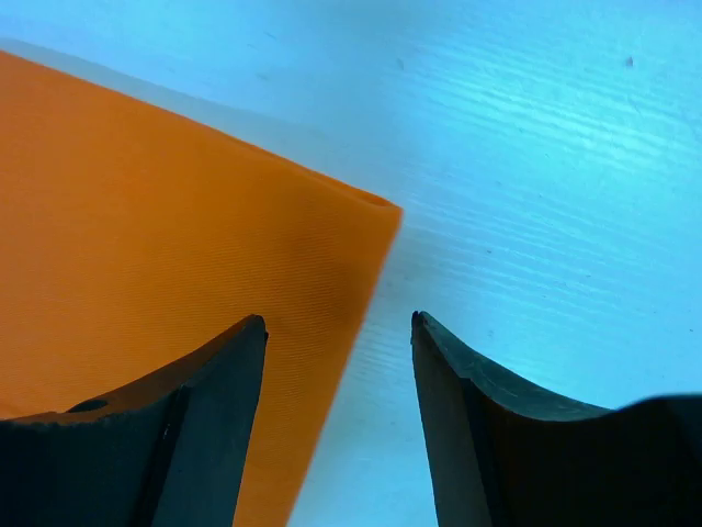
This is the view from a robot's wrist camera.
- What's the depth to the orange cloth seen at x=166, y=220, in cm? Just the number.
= 19.2
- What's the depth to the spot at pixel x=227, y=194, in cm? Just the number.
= 18.5
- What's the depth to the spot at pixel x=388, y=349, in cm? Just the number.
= 19.7
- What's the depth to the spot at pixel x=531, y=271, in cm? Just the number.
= 17.9
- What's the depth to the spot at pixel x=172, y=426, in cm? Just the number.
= 7.4
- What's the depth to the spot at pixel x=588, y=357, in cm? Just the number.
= 18.2
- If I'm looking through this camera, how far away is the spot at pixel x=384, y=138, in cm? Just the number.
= 17.8
